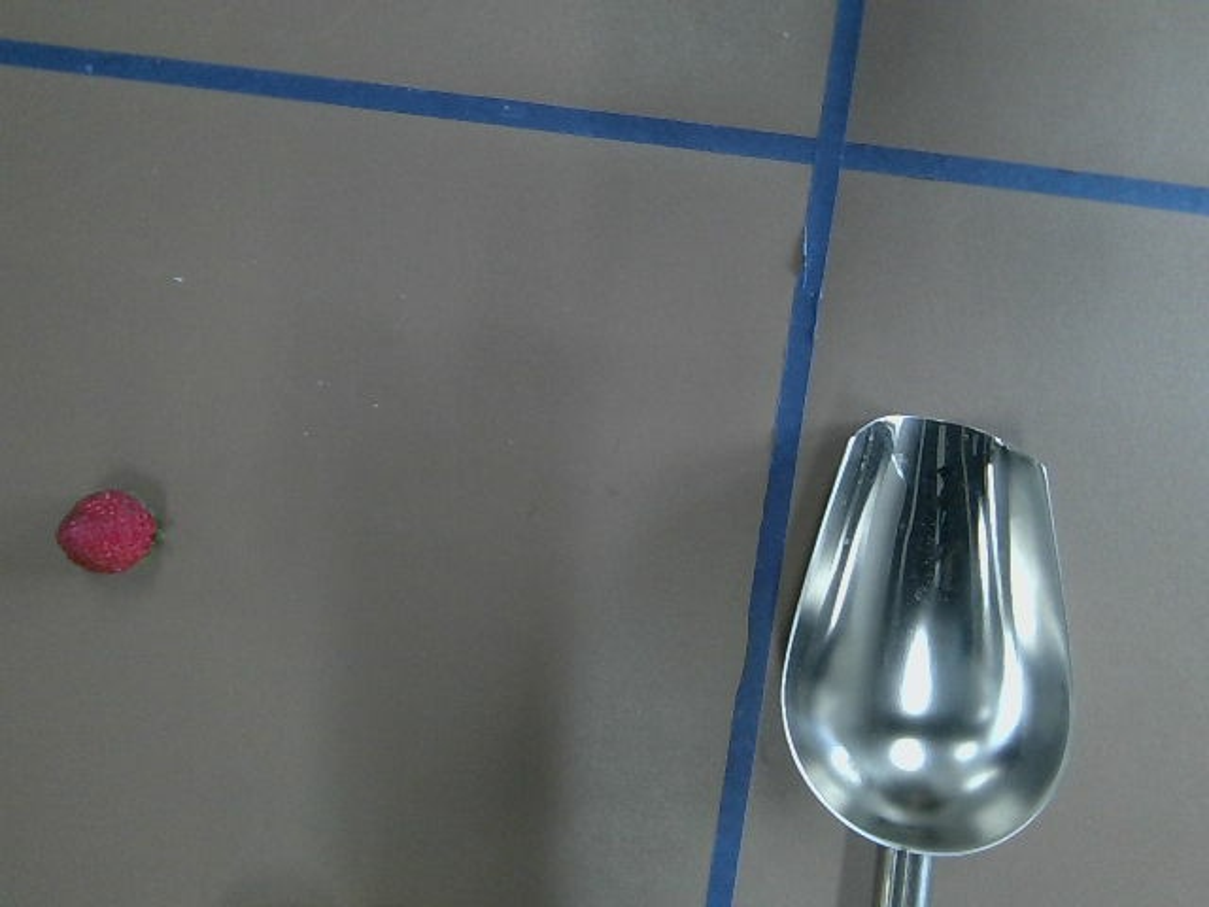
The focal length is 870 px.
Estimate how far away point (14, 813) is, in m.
0.347
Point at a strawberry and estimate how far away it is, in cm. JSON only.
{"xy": [106, 533], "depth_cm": 32.0}
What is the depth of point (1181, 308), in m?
0.323
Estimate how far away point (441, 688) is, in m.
0.339
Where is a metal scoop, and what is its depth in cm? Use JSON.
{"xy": [926, 688], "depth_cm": 31.0}
